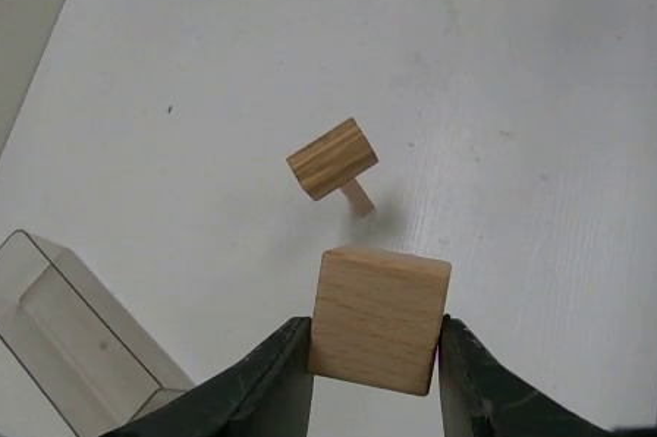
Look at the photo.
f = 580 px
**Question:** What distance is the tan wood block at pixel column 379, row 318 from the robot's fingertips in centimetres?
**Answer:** 1.7cm

